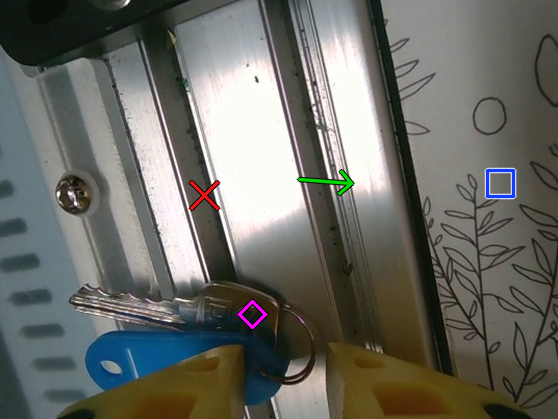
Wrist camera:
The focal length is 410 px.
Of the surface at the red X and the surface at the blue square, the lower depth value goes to the surface at the blue square.
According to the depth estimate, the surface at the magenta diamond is 9 cm from the camera.
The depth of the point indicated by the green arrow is 8 cm.
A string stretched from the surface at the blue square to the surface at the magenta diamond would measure 6 cm.
